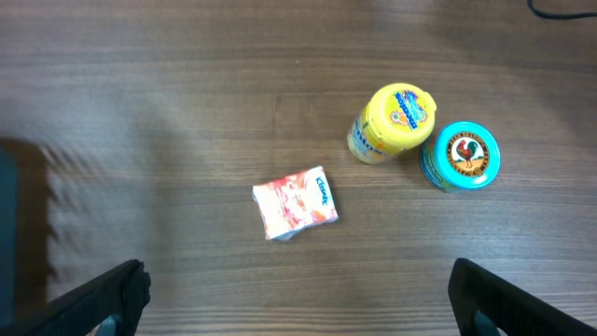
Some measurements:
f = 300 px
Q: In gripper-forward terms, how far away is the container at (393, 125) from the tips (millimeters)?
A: 165 mm
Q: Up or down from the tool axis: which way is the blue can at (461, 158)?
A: down
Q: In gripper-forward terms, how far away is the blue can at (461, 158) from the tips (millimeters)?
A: 215 mm
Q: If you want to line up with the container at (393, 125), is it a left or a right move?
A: right
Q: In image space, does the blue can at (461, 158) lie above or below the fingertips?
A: above
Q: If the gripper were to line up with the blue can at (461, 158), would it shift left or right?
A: right
